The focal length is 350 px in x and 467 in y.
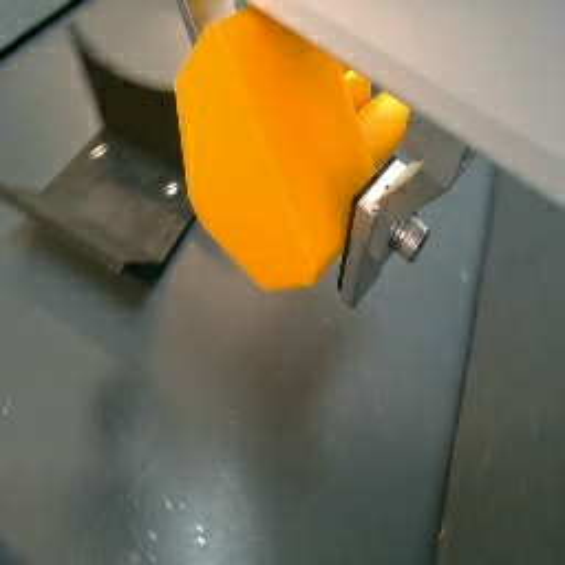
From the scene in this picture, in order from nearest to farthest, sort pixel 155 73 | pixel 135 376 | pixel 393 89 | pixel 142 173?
pixel 393 89 → pixel 135 376 → pixel 142 173 → pixel 155 73

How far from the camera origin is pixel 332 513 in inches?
7.16

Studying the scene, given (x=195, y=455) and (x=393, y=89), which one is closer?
(x=393, y=89)

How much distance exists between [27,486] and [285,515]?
0.141m

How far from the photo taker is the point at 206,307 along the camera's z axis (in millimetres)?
236

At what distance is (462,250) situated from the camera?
0.261 m

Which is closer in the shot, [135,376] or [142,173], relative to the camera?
[135,376]

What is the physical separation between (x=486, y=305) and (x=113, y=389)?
0.242 m

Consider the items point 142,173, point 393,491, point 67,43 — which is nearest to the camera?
point 393,491

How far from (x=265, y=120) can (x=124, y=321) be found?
0.169 m

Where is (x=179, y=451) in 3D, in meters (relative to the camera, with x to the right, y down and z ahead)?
(-0.055, 0.072, 0.195)

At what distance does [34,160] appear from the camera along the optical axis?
0.300 metres

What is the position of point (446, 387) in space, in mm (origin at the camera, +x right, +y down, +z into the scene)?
(106, 49, 213)

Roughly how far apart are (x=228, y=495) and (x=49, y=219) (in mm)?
172

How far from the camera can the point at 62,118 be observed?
327 mm

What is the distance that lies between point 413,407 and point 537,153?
168 mm

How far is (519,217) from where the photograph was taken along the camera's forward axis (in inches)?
9.63

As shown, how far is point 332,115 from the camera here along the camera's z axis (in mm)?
122

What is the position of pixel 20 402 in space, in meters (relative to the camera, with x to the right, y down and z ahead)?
(-0.154, 0.055, 0.206)

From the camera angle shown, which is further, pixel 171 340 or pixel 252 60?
pixel 171 340

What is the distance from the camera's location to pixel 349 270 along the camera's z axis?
0.130 m

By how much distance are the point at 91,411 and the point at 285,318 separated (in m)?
0.127

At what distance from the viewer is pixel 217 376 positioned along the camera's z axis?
0.705ft
